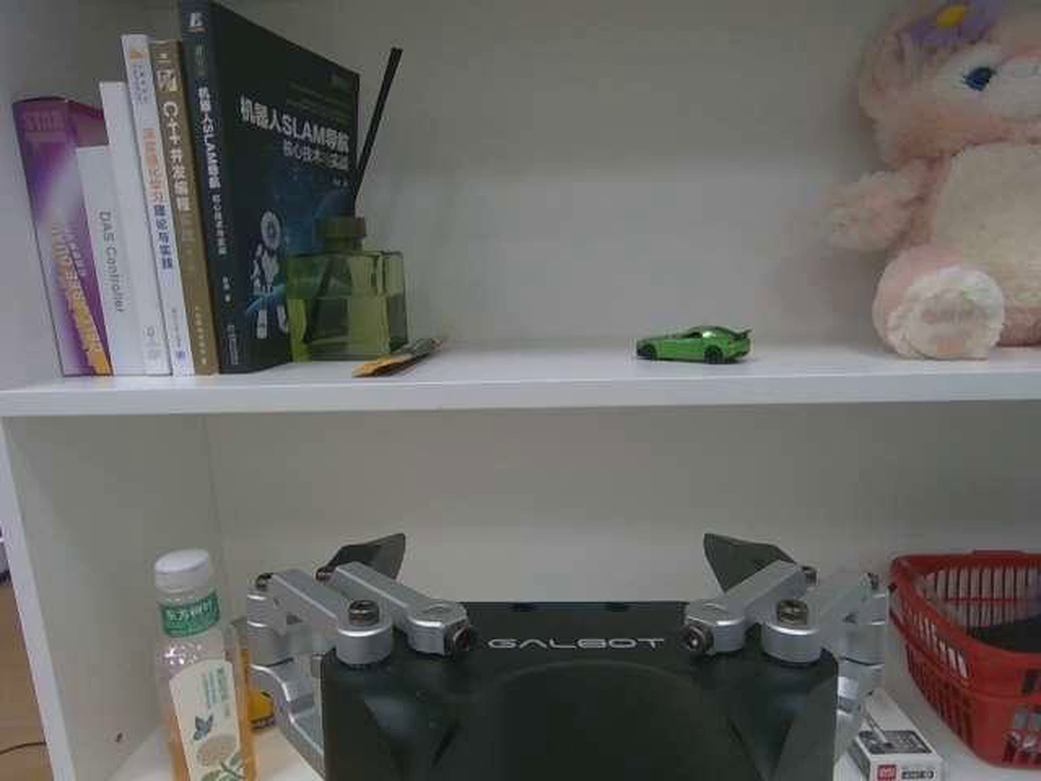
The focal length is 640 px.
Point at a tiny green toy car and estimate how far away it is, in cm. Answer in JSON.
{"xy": [706, 342], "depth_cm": 44.7}
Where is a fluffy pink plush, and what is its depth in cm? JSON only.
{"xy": [952, 74], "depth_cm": 49.0}
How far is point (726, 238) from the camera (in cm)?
60.9
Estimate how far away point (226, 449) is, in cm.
69.7
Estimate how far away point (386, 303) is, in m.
0.520
